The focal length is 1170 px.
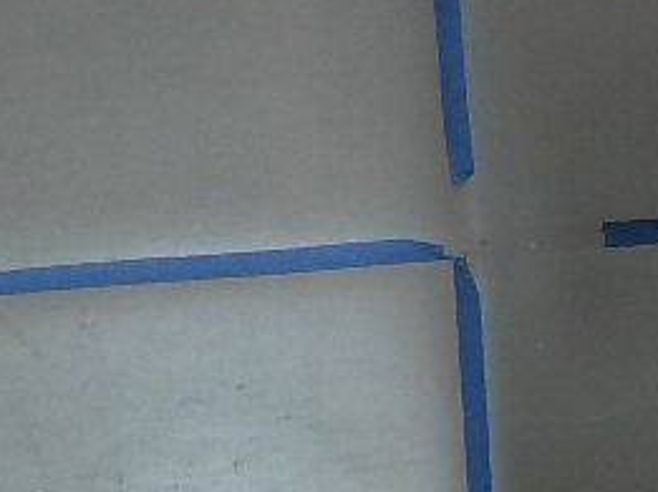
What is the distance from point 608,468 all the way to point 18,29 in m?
0.300

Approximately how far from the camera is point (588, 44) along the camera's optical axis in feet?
1.544

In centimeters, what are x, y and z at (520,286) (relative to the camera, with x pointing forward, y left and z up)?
(47.5, -7.8, -1.6)

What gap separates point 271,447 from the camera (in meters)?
0.487

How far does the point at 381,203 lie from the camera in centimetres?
48.0

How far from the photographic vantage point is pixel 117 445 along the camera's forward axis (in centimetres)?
49.3

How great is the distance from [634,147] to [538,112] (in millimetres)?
41

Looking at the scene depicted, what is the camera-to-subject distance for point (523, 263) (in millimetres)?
475

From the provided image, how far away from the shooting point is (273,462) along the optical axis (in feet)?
1.597

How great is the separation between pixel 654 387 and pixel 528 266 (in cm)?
7.2

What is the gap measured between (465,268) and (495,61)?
8.3cm

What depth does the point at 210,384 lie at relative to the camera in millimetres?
488

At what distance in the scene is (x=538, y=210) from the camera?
47.4 cm

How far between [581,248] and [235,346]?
0.148 meters

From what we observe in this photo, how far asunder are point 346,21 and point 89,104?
110mm

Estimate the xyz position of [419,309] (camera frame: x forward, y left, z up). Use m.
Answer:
(0.479, -0.037, -0.026)

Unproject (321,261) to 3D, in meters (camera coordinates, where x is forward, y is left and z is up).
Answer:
(0.483, 0.003, -0.006)

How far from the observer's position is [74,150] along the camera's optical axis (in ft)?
1.611
